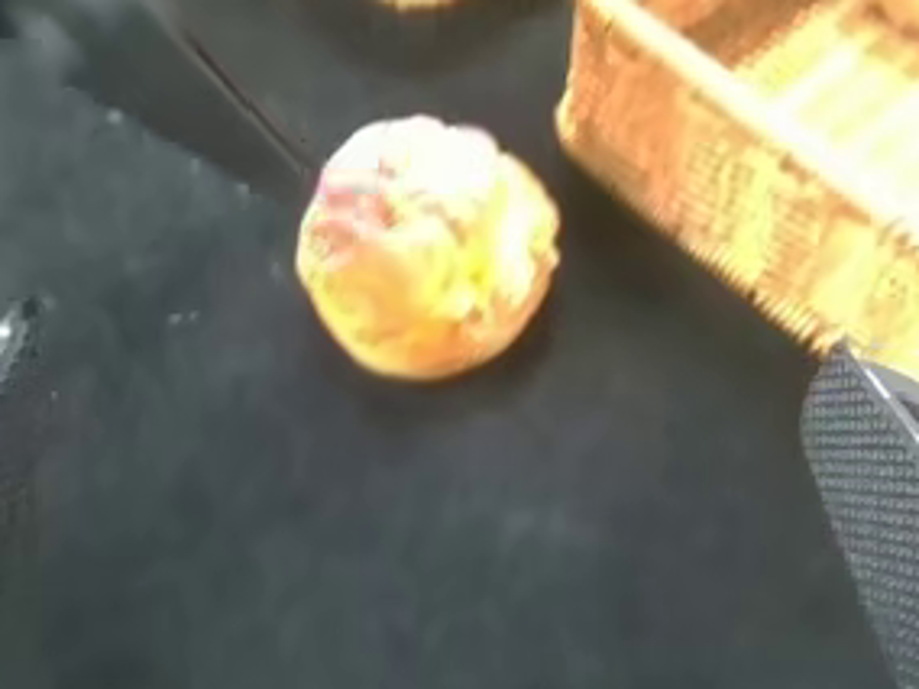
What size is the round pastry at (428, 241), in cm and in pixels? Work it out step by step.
True size ≈ 7.6 cm
Opposite edges: (346, 351), (500, 147)
Size in the image = sqrt((500 - 346)^2 + (351 - 147)^2) = 256 px
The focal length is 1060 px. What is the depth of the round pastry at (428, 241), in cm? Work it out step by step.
Distance from the camera = focal length * true size / size in the image = 1060 * 7.6 / 256 = 31.5 cm
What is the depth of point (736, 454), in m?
0.304
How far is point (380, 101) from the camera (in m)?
0.387
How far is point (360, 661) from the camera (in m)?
0.289
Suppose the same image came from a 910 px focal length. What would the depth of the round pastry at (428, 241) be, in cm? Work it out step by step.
Distance from the camera = focal length * true size / size in the image = 910 * 7.6 / 256 = 27.0 cm
